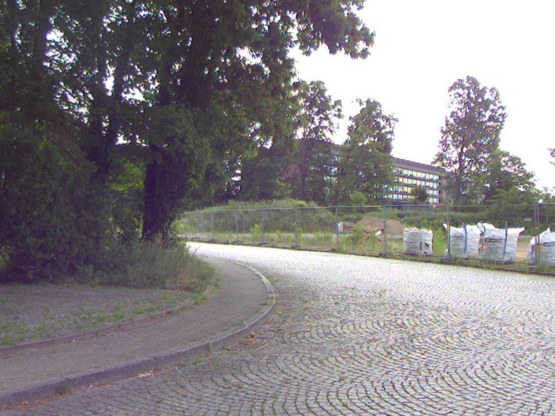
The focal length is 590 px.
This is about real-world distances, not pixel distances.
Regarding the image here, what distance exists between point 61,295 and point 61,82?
5.83 meters

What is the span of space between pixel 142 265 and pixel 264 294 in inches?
123

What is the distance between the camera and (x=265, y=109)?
61.3ft

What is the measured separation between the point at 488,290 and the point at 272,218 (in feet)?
161

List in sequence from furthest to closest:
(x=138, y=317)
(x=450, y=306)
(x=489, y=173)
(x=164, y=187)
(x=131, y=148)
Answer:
1. (x=489, y=173)
2. (x=164, y=187)
3. (x=131, y=148)
4. (x=450, y=306)
5. (x=138, y=317)

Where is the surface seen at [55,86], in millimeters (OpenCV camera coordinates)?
(-4669, -2462, 12131)

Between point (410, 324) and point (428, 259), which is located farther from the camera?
point (428, 259)

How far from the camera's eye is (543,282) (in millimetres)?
14494

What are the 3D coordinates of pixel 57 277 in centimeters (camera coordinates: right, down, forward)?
(-466, 141, 1216)

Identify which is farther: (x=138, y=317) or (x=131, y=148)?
(x=131, y=148)

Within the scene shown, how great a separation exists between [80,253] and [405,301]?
751 cm

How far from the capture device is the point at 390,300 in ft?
36.6

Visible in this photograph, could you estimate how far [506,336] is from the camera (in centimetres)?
805

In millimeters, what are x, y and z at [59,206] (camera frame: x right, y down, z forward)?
(-4592, -28, 12139)

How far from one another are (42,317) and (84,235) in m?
5.61

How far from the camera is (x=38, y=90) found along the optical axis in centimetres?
1189

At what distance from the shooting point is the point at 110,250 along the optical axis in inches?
555

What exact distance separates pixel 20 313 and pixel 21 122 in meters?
5.36

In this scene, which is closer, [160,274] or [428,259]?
[160,274]

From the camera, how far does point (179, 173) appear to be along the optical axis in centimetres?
1915

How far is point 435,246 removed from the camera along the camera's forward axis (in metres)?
25.1

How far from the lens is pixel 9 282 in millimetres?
11231

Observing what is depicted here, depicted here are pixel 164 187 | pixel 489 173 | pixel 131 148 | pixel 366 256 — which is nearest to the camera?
pixel 131 148
